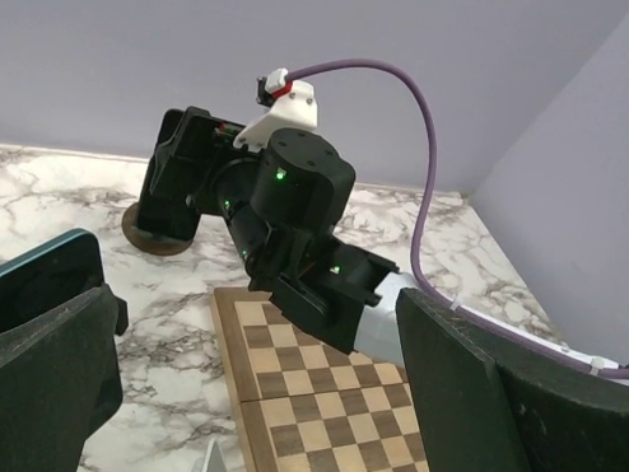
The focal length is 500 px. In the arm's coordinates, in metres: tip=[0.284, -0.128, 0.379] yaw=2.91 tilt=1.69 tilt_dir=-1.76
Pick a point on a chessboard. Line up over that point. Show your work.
Chessboard: at (330, 439)
Where the gripper would land: below the picture
Offset right in the picture ≈ 0.199 m
Offset up in the picture ≈ 0.137 m
Picture right, in the arm's axes = (cos(yaw), sin(yaw)) = (cos(2.91), sin(2.91)) = (-0.973, 0.230)
Picture up, in the arm's axes = (-sin(yaw), cos(yaw)) = (-0.230, -0.973)
Move = offset right × picture right + offset up × picture up = 0.199 × (-0.973, 0.230) + 0.137 × (-0.230, -0.973) = (-0.225, -0.088) m
Goal = tip + move = (0.284, -0.128) + (-0.225, -0.088) = (0.059, -0.216) m
Length of the move = √((-0.225)² + (-0.088)²) = 0.242 m
Lined up already (within 0.02 m)? 0.242 ≥ 0.02, so no
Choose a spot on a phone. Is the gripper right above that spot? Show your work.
Phone: at (56, 271)
Where the gripper would land: below the picture
Offset right in the picture ≈ -0.072 m
Offset up in the picture ≈ 0.079 m
Picture right, in the arm's axes = (cos(yaw), sin(yaw)) = (cos(2.91), sin(2.91)) = (-0.973, 0.230)
Picture up, in the arm's axes = (-sin(yaw), cos(yaw)) = (-0.230, -0.973)
Move = offset right × picture right + offset up × picture up = -0.072 × (-0.973, 0.230) + 0.079 × (-0.230, -0.973) = (0.052, -0.093) m
Goal = tip + move = (0.284, -0.128) + (0.052, -0.093) = (0.336, -0.221) m
Length of the move = √(0.052² + (-0.093)²) = 0.107 m
Lined up (within 0.02 m)? 0.107 ≥ 0.02, so no
